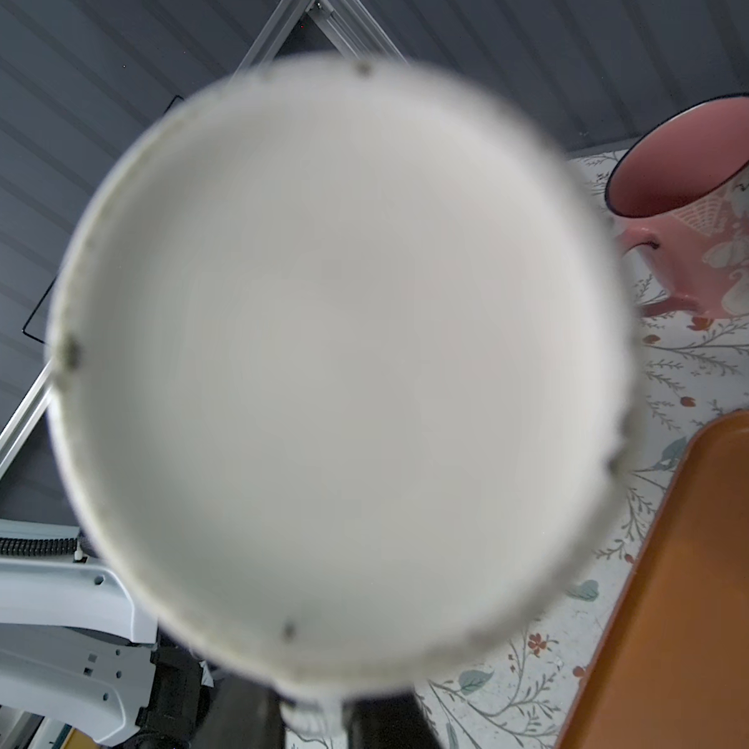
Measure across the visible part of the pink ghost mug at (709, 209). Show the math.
Actual size ~ 13.9 cm
Opposite edges: (679, 113), (743, 314)
Apparent size = sqrt((743 - 679)**2 + (314 - 113)**2) = 211 px
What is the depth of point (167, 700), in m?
0.41
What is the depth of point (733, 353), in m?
0.30
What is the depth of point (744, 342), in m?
0.30
